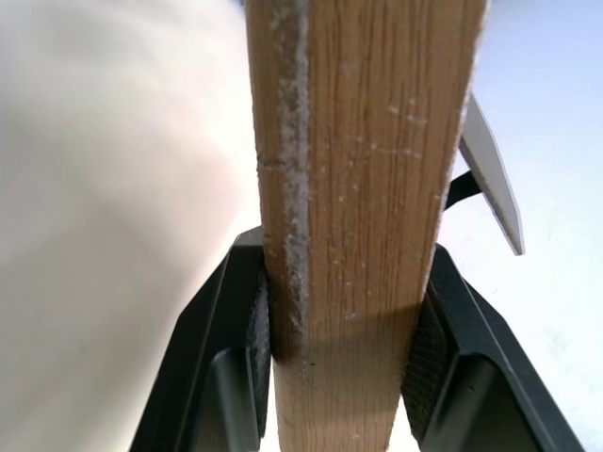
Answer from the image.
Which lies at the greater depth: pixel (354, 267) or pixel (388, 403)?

pixel (388, 403)

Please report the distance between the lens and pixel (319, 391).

3.0 inches

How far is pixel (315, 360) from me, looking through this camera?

2.8 inches

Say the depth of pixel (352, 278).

2.4 inches

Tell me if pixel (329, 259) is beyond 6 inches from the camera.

no

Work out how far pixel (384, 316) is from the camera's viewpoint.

2.6 inches

